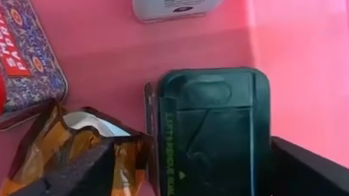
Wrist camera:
Which horizontal and vertical shift centers the end effector on the pink bin at x=310, y=36? I need it in meters. No need to be exact.
Answer: right 0.07, up 0.03
How far would the fingers have to move in a straight line to touch the black tin at x=214, y=158? I need it in meters. No need to be exact. Digits only.
Answer: 0.03
What's the remaining forward stroke to the pink bin at x=310, y=36? I need it in meters. No need to be exact. Digits only.
Answer: 0.07
